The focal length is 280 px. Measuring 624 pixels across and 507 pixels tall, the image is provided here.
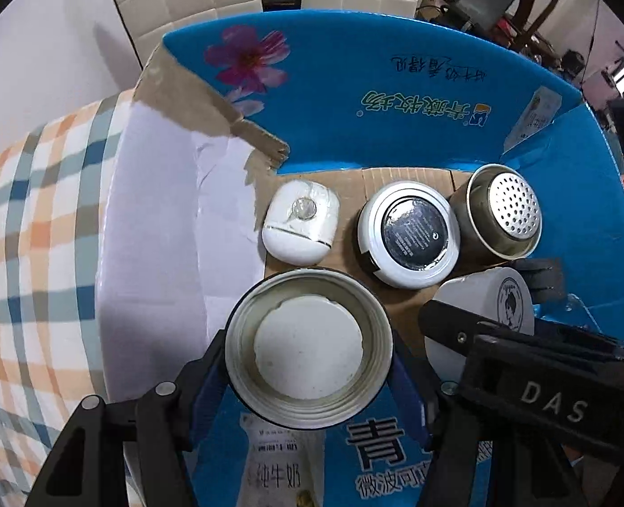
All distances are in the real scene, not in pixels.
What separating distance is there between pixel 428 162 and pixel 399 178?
0.033 m

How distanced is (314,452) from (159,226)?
0.133 meters

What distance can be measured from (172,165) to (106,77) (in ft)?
2.991

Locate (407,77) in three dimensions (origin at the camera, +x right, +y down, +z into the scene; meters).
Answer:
(0.059, -0.108, 0.137)

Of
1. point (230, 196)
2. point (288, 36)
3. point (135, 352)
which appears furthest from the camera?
point (230, 196)

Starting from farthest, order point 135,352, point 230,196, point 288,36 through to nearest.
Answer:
point 230,196
point 288,36
point 135,352

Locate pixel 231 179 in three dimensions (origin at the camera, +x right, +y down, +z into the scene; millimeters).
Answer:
(-50, -46, 161)

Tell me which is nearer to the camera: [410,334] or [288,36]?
[288,36]

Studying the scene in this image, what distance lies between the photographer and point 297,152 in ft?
0.603

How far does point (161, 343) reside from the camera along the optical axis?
0.100m

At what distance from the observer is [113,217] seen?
8.0 cm

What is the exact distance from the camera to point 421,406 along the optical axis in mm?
66

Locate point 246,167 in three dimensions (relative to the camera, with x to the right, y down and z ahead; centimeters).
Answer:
(-4.2, -5.6, 16.9)

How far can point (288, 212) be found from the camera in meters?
0.165

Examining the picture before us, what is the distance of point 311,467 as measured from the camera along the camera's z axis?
10.4 cm

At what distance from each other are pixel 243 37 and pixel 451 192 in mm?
186

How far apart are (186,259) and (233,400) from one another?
0.086 m

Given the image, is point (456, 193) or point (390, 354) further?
point (456, 193)

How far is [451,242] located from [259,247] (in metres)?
0.127

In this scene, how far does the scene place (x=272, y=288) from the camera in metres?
0.099

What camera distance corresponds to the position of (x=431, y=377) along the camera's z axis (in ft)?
0.255

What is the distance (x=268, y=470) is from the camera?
102mm

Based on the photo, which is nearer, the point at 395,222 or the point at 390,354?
the point at 390,354
